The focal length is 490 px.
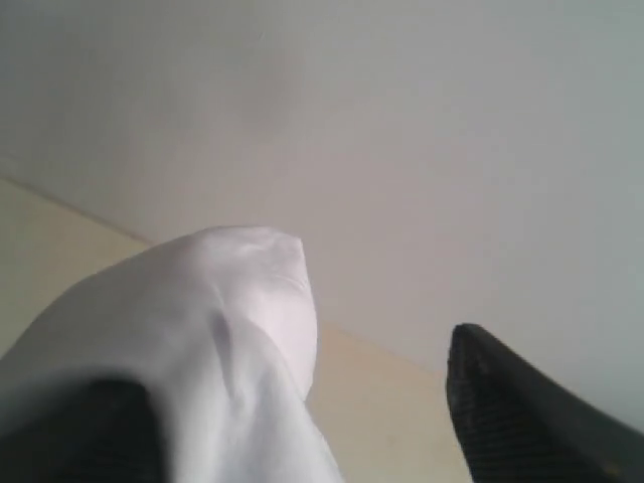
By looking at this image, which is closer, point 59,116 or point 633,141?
point 633,141

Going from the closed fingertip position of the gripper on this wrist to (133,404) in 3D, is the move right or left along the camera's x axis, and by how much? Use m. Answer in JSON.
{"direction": "left", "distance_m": 0.032}

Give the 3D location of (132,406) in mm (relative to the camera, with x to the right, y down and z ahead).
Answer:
(-31, 30, 82)

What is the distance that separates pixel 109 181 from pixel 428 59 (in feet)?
1.242

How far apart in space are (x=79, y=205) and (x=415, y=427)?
512 mm

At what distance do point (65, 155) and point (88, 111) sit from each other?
8.4 centimetres

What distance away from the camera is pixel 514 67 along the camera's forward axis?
1.237ft

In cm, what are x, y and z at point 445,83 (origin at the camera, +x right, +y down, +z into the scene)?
(9.9, -11.1, 39.6)

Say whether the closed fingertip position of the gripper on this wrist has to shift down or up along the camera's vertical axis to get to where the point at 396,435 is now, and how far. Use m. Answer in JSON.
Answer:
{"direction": "down", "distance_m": 0.238}

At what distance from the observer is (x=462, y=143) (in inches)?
17.03

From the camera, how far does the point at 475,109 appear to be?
16.01 inches

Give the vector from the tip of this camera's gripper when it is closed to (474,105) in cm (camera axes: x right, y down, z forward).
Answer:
(12.3, -12.9, 28.5)

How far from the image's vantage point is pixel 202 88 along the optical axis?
0.445 metres

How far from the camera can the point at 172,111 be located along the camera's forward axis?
0.472 m

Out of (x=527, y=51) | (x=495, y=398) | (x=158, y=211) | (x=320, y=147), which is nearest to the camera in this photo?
(x=495, y=398)

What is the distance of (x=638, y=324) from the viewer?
555 mm

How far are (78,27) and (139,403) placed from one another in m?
0.432

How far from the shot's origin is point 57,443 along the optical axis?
69mm

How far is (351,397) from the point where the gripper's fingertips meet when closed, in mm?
553

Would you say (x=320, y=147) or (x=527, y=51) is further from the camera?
(x=320, y=147)

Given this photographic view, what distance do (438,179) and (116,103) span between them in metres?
0.315

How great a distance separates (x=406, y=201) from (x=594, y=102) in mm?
181

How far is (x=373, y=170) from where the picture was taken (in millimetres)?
475

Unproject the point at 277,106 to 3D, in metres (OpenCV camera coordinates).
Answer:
(-0.039, -0.104, 0.443)

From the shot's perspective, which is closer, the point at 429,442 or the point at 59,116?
the point at 59,116

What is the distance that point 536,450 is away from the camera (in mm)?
77

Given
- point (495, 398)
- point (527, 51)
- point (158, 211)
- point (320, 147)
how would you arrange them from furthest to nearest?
point (158, 211) → point (320, 147) → point (527, 51) → point (495, 398)
